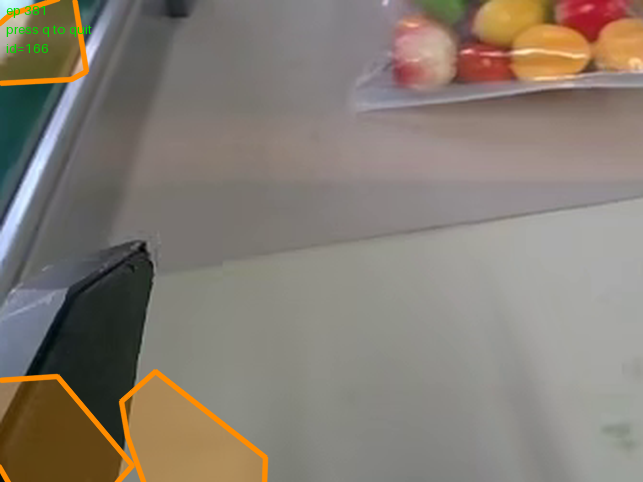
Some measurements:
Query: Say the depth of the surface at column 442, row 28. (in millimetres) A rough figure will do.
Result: approx. 383 millimeters
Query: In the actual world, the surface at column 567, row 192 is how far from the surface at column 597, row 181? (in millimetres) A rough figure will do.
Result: approx. 16 millimeters
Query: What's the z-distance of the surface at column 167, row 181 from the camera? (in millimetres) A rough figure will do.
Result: approx. 331 millimeters
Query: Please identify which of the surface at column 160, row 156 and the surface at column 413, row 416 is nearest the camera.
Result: the surface at column 413, row 416
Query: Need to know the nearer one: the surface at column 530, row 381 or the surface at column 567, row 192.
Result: the surface at column 530, row 381
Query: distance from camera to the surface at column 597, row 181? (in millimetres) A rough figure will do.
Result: approx. 321 millimeters
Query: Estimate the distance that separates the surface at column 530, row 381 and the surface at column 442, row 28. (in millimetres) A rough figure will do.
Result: approx. 205 millimeters
